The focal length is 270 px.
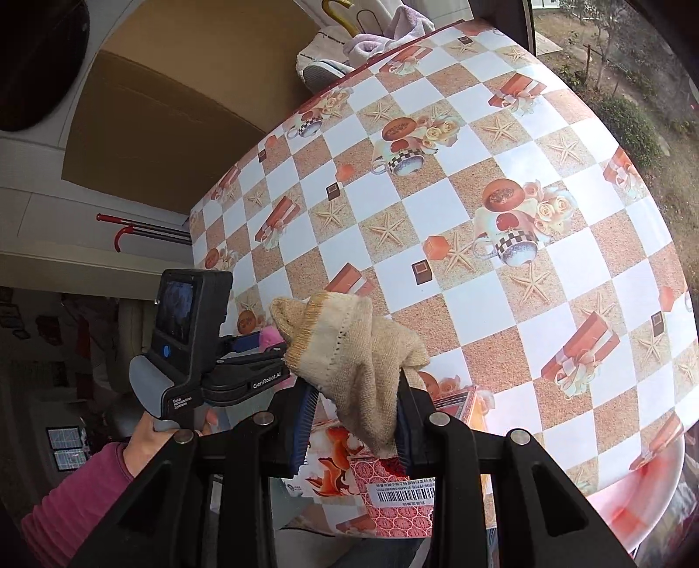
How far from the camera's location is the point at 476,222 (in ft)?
0.90

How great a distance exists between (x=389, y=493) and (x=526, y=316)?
218 millimetres

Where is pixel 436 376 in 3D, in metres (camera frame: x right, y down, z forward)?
(0.095, 0.088, 0.285)

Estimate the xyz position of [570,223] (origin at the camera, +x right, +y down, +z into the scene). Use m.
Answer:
(0.243, -0.083, 0.218)

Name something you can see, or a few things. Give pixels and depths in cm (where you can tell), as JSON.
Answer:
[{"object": "beige knitted glove", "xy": [350, 350], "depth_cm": 9.3}, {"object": "pink sponge", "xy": [271, 337]}]

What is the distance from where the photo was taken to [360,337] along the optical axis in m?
0.10

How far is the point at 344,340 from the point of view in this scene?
0.311 feet

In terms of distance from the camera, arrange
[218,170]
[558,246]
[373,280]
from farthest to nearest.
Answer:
[218,170], [373,280], [558,246]

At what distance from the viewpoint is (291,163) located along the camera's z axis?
41.8 centimetres

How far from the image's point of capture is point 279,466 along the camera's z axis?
2.54 inches

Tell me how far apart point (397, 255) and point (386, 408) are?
25.0 cm

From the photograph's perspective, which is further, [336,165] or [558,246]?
[336,165]

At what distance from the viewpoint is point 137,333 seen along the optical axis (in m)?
1.07

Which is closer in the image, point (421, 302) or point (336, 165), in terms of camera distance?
point (421, 302)

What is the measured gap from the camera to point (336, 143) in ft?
1.23

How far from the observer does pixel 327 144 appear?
0.38 m

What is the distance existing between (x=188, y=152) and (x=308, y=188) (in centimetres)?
53.9

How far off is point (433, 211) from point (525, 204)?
0.11 meters
